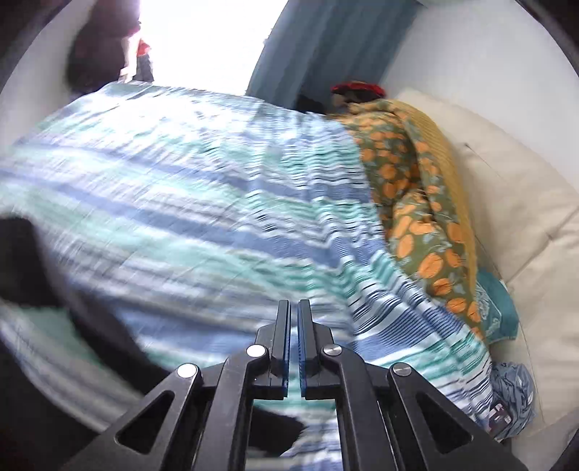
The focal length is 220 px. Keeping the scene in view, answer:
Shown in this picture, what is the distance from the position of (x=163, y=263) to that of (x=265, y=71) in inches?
81.27

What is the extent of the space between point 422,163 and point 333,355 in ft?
2.14

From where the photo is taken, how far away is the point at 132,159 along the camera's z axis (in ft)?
1.58

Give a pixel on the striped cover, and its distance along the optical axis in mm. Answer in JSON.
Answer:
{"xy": [181, 181], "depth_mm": 495}

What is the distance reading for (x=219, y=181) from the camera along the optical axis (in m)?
0.54

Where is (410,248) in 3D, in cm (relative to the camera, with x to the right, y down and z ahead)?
(22.6, 0.1, 38.3)

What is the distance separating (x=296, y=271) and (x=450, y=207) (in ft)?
1.31

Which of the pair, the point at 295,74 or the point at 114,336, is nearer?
the point at 114,336

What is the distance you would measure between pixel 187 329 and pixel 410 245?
0.41 m

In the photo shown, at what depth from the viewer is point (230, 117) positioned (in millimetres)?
873

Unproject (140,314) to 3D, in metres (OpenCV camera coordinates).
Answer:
(-0.225, 0.098, 0.264)

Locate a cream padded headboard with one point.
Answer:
[506,217]

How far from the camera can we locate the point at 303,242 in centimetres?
45.7

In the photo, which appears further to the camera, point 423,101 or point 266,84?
point 266,84

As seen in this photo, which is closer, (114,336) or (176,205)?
(114,336)

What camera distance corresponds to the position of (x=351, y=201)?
1.820 ft

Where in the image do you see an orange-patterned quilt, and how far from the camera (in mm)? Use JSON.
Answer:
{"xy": [415, 203], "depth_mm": 475}

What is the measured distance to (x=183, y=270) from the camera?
0.34 meters

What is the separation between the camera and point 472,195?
52.1 cm

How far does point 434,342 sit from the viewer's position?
258 mm
